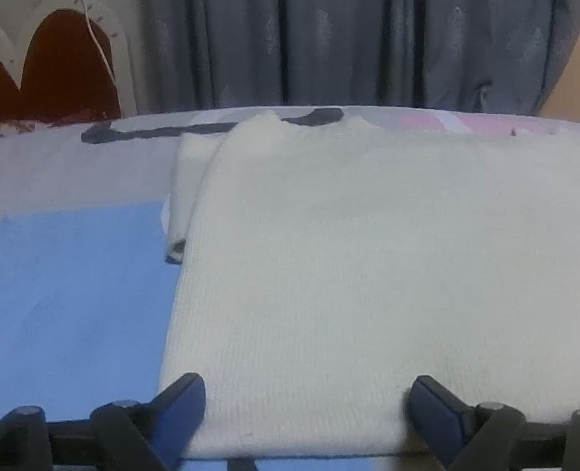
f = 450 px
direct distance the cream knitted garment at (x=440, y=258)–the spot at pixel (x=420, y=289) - 2.7 cm.
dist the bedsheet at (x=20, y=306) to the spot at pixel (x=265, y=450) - 14.4 cm.
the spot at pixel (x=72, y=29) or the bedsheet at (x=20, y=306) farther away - The spot at pixel (x=72, y=29).
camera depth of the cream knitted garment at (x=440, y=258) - 21.1 cm.
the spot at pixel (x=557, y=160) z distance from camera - 31.7 cm.
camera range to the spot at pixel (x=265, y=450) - 13.2 cm.
